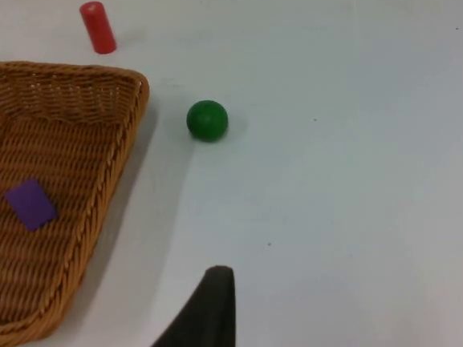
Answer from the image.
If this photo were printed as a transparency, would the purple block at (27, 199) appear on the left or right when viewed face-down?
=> right
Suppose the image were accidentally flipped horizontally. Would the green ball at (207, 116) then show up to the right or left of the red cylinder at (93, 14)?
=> left
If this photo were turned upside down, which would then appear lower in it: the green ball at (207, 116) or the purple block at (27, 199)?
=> the green ball
